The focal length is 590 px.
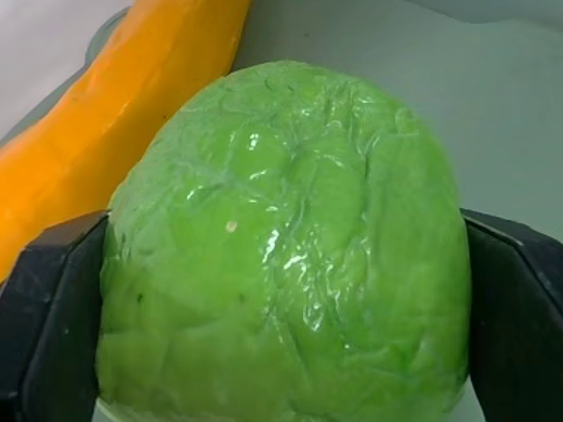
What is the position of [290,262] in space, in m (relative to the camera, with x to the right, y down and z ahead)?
(0.001, 0.006, 0.074)

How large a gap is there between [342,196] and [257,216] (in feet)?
0.04

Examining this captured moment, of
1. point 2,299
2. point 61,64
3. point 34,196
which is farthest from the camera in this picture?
point 61,64

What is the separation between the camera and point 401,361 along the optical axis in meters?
0.08

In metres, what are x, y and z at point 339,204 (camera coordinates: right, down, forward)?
(0.007, -0.001, 0.078)

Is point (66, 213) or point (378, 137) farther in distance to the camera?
point (66, 213)

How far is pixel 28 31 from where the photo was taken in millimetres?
235

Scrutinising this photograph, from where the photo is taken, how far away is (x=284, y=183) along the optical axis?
0.08 metres

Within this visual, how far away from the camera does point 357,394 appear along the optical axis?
7.4 centimetres

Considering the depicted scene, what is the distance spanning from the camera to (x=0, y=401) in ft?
0.19

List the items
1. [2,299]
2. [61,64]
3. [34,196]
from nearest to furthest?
[2,299]
[34,196]
[61,64]

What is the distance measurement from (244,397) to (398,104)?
5.0cm

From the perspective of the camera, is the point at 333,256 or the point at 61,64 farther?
the point at 61,64

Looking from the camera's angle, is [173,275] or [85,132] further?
[85,132]

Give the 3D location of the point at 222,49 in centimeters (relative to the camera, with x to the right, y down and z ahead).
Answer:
(-1.8, -4.7, 17.1)

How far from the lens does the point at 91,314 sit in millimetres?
82

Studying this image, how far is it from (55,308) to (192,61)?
0.11 m

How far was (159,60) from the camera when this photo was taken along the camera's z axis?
155 millimetres

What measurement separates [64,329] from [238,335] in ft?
0.07

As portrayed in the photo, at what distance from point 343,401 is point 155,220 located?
0.03 metres

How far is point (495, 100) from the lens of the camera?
144 mm

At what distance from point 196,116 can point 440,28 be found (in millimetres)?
95

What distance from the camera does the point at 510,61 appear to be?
14.8cm
